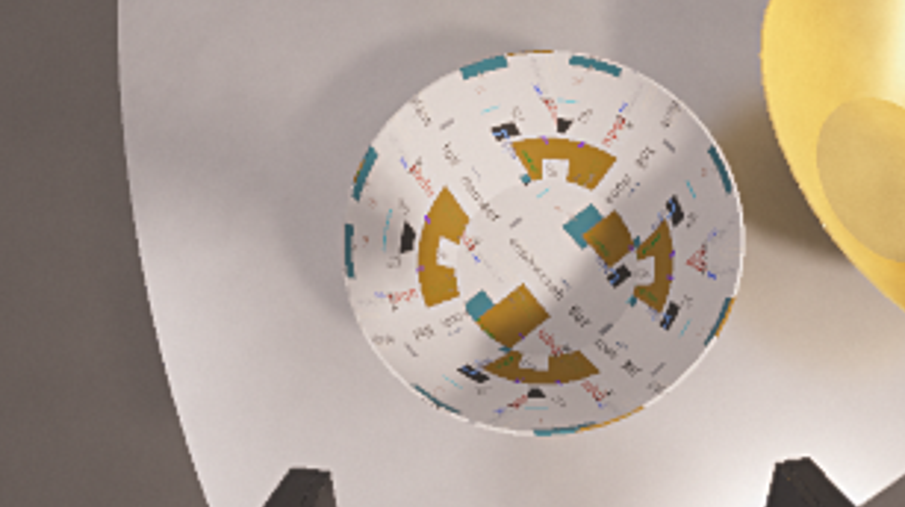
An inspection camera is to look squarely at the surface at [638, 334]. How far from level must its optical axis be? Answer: Roughly 36 deg
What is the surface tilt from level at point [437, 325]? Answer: Roughly 55 deg
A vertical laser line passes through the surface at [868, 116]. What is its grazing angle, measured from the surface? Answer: Roughly 90 deg
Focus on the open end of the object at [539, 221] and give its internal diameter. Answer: Roughly 15.1 centimeters
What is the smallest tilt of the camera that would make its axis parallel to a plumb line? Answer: Roughly 20 deg
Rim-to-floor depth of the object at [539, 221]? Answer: Roughly 6.1 centimeters
